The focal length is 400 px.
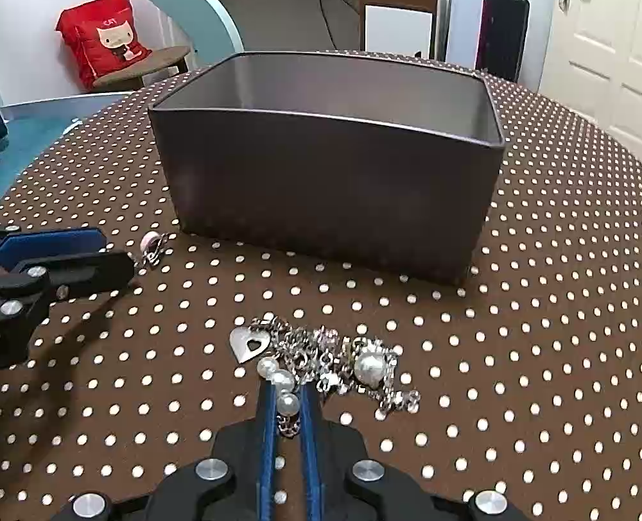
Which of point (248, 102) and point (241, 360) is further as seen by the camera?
point (248, 102)

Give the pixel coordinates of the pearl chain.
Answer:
(286, 403)

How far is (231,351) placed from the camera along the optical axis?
14.4 centimetres

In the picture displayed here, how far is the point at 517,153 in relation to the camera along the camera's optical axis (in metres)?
0.27

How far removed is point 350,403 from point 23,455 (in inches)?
4.97

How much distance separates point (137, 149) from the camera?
0.27 metres

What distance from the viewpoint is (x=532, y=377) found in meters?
0.14

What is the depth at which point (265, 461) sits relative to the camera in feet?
0.27

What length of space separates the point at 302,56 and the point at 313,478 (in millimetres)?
208

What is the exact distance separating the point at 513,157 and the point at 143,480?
29.3 centimetres

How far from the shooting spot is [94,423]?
118 millimetres

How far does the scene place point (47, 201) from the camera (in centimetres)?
22.4

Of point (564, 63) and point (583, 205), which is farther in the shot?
point (564, 63)

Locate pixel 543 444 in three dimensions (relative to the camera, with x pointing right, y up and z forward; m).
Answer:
(0.082, -0.063, 0.115)

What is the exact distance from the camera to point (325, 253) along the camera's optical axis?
0.585 ft

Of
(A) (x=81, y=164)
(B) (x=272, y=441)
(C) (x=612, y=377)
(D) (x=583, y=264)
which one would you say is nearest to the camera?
(B) (x=272, y=441)

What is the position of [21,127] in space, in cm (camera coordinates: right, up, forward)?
(-105.3, 51.3, 106.6)

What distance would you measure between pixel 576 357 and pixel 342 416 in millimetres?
105
